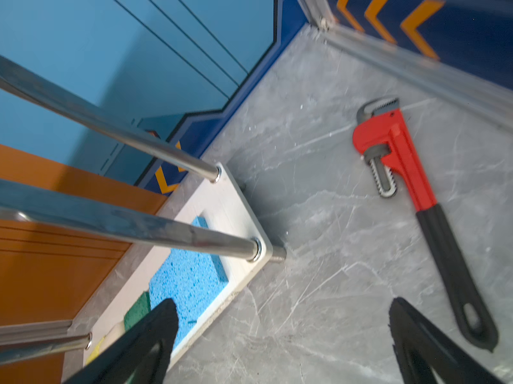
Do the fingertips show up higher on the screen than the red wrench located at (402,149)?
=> no
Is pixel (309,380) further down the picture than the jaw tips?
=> yes
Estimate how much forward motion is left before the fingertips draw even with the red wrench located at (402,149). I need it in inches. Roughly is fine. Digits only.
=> 8
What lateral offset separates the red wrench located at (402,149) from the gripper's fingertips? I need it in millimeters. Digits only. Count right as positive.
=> +145
